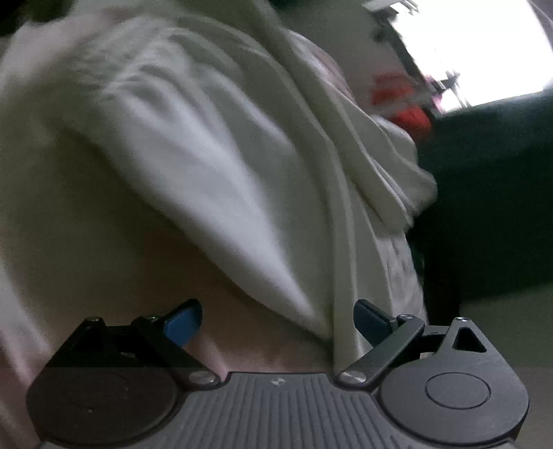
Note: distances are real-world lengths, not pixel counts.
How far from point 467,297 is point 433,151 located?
1.259 metres

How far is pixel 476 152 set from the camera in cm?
118.2

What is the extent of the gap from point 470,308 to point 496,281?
14.37 inches

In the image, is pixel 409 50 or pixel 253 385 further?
pixel 409 50

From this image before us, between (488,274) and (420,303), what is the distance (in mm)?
1411

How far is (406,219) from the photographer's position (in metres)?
0.342

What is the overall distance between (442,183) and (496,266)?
0.851 metres

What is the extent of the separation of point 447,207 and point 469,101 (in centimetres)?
77.4

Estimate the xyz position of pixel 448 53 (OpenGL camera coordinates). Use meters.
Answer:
(1.123, 1.255, -1.087)

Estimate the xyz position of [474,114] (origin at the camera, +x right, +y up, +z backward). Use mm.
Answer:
(1158, 750, -1066)

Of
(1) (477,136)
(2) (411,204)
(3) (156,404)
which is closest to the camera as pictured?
(3) (156,404)

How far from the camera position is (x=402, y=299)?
0.600 metres

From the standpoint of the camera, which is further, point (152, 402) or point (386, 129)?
point (386, 129)

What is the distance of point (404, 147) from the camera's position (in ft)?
1.313

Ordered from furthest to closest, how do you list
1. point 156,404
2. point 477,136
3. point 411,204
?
point 477,136 > point 411,204 > point 156,404

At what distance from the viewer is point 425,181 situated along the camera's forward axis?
1.241 ft

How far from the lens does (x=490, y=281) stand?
1539mm

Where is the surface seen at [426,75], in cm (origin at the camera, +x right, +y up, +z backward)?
(96.7, 109.6, -123.9)

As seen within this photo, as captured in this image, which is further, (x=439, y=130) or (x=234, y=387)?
(x=439, y=130)

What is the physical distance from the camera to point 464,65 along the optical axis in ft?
3.519

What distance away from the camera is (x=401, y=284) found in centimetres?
61.5

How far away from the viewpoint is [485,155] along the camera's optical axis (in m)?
1.160

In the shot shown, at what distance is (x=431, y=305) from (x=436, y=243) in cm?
44.4
